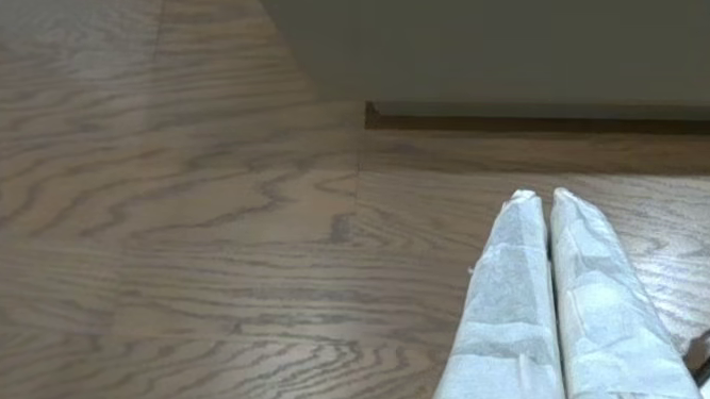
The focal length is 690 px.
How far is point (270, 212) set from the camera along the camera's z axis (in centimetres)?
96.9

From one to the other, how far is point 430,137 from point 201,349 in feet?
1.338

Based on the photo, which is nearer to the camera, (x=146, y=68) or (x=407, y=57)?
(x=407, y=57)

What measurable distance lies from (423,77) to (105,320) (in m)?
0.524

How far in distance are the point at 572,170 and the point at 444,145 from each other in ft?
0.578

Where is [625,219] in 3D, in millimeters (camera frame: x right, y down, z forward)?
(352, 25, 862)

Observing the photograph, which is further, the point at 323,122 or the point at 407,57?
the point at 323,122

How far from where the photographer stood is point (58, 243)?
1.015m

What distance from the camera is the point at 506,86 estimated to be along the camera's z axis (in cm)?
80.5

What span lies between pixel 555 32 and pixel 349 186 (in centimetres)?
37.8

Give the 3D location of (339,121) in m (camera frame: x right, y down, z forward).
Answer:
(-0.018, -0.106, 0.988)

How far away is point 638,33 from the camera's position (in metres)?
0.652

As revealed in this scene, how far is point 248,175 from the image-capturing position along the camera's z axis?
39.07 inches

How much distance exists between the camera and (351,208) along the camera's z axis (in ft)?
3.104

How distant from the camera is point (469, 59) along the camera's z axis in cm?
75.1

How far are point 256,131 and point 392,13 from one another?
0.383 m

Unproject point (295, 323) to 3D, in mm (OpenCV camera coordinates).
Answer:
(-74, 162, 913)

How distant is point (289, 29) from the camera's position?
72.8 cm

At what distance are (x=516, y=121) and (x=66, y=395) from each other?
2.246 ft

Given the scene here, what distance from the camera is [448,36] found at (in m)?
0.705
